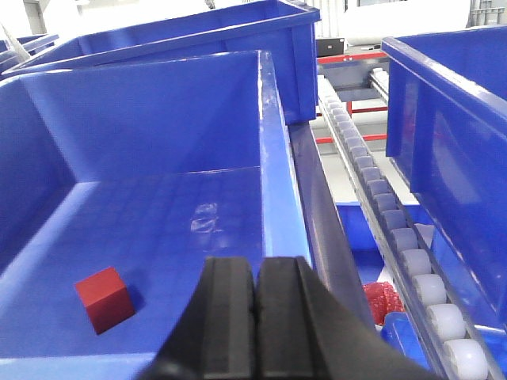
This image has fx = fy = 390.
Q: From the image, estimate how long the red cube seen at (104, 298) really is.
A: 1.9 inches
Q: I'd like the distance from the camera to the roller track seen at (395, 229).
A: 16.9 inches
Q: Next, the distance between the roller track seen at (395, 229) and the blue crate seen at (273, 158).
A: 9.9 inches
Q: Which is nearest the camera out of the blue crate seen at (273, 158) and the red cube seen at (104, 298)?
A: The blue crate
